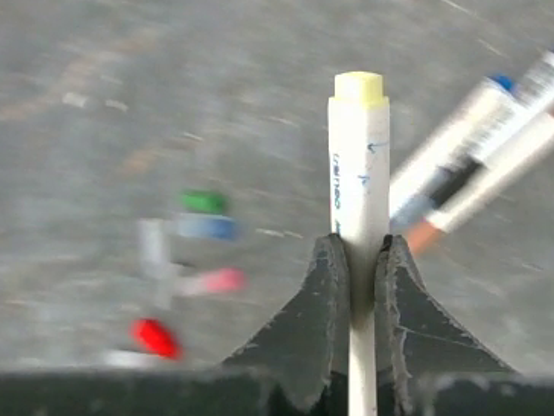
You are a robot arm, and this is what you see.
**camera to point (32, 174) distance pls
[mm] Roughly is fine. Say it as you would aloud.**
five hundred fifty-nine millimetres

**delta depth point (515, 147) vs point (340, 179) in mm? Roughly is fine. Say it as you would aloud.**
two hundred four millimetres

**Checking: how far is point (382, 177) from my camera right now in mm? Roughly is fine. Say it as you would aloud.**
one hundred thirty-one millimetres

